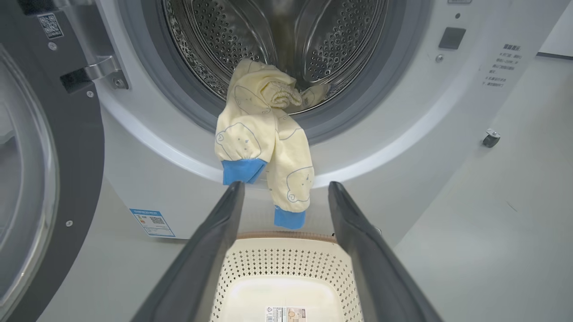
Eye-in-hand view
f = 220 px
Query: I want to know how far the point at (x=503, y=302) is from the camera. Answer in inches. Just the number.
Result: 17.7
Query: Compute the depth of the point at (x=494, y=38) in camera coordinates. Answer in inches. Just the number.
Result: 8.5
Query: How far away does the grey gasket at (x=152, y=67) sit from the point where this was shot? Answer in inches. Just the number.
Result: 10.5
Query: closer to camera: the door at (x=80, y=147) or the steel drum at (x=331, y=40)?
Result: door
